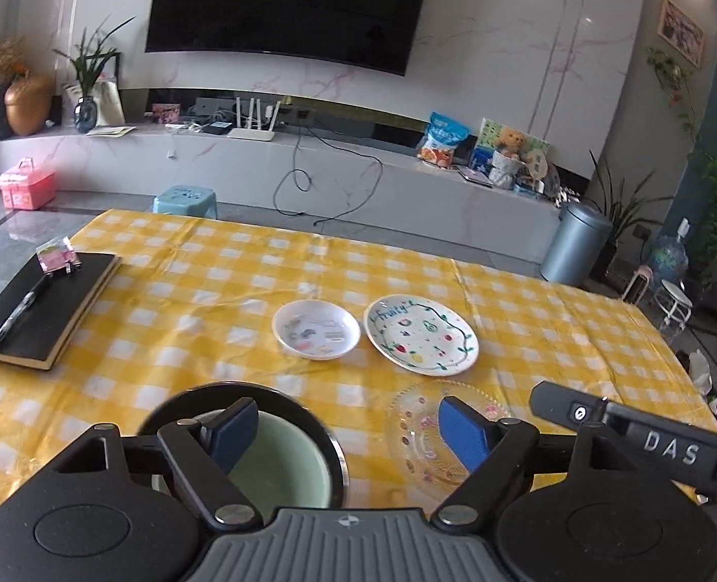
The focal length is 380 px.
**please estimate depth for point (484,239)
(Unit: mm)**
1711 mm from the camera.

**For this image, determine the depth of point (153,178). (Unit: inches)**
Roughly 58.1 in from the viewpoint.

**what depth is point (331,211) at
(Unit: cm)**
I'd say 161.7 cm.

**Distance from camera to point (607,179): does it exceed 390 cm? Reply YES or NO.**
NO

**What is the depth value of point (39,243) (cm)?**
Estimated at 108.3 cm.

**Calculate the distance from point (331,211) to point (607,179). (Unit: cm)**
Around 152.6 cm, point to point.

